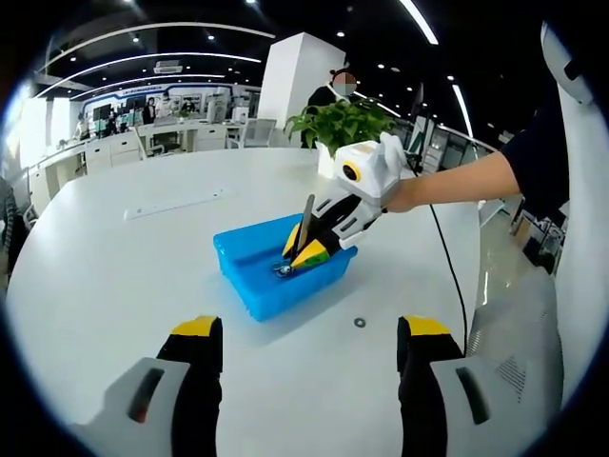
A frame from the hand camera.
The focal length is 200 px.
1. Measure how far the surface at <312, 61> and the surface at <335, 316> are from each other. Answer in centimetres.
~360.9 centimetres
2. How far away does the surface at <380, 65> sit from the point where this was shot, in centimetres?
~286.1 centimetres
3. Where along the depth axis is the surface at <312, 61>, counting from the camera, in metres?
~2.434 metres
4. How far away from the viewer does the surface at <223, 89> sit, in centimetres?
~442.3 centimetres
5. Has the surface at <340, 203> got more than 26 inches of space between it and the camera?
No
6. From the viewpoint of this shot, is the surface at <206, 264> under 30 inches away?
Yes
